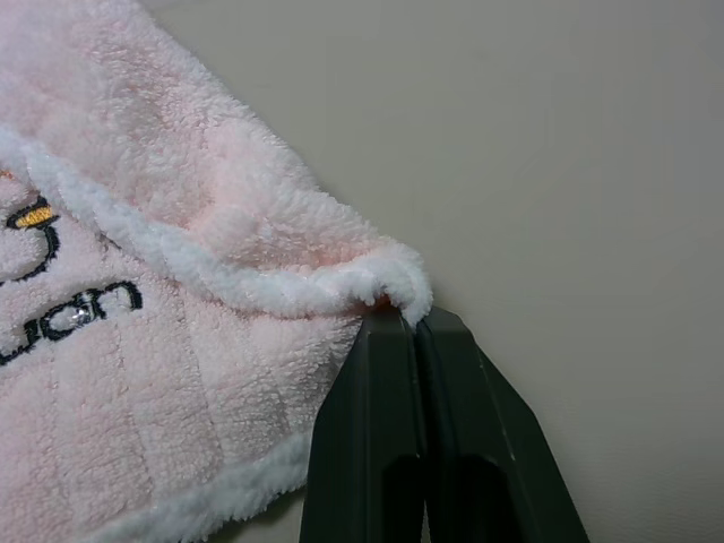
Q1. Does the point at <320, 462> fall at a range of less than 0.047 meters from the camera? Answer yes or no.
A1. No.

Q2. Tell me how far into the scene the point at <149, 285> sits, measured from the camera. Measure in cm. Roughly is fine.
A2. 10 centimeters.

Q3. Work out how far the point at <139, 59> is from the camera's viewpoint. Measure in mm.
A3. 112 millimeters.

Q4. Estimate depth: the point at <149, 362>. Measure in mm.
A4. 88 millimeters.

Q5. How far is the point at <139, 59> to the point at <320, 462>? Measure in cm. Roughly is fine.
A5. 11 centimeters.

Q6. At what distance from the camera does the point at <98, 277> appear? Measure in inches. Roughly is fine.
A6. 4 inches.

